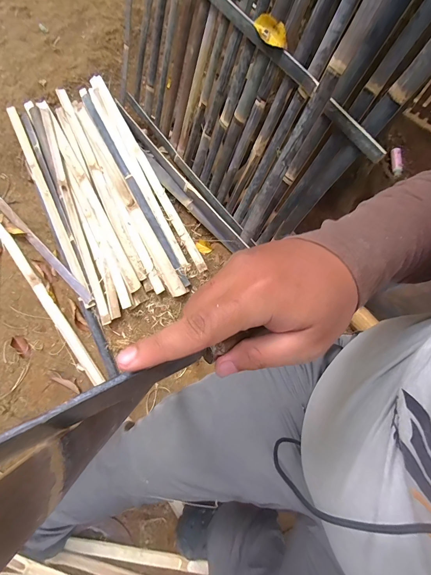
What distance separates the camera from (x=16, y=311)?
0.89 m

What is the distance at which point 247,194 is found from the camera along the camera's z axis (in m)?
0.85

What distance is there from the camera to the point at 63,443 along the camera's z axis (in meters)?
0.17

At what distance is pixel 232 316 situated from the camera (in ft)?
0.56

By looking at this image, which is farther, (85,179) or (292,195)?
(85,179)

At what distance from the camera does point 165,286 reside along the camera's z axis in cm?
89.5

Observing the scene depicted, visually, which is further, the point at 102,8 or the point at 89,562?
the point at 102,8

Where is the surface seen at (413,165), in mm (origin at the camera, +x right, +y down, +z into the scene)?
(814, -504, 1185)

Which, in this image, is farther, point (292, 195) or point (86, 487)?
point (292, 195)

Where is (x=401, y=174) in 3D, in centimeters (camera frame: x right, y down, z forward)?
(75.9, -46.2, 117.2)

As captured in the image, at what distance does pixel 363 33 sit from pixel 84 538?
1216mm

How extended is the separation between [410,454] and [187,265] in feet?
2.46

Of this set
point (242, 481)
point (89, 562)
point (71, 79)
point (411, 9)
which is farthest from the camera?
point (71, 79)

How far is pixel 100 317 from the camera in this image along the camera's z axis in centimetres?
88.2

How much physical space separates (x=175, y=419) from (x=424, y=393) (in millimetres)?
336

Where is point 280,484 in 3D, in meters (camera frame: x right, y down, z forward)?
(0.099, 0.300, 0.437)

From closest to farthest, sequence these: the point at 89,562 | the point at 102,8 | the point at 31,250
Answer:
the point at 89,562 → the point at 31,250 → the point at 102,8

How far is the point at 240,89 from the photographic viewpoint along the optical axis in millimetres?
726

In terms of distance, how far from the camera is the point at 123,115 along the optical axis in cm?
107.6

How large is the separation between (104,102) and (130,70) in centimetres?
30.4

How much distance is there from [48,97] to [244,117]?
90.7cm

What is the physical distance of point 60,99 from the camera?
1.14 m

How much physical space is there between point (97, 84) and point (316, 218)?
3.212 feet
